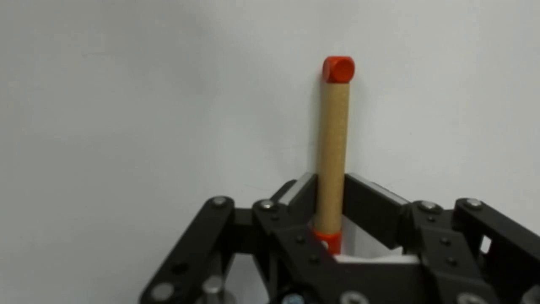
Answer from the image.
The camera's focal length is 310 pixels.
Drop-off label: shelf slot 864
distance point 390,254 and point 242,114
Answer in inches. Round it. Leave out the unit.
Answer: 4
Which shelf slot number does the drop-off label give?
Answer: The label gives shelf slot 864.
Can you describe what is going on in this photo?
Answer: A black robotic gripper is closed around a slim tan stick that has red ends. Behind it is a plain, pale grey-white background with nothing else of note on it.
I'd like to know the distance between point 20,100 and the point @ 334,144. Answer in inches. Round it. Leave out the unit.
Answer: 6
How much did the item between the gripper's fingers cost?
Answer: The photo can't tell me what it cost.
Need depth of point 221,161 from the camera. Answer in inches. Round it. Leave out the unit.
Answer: 6
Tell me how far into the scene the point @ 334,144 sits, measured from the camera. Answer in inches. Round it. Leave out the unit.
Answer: 6
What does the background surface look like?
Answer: It is a plain, smooth, pale grey-white surface.
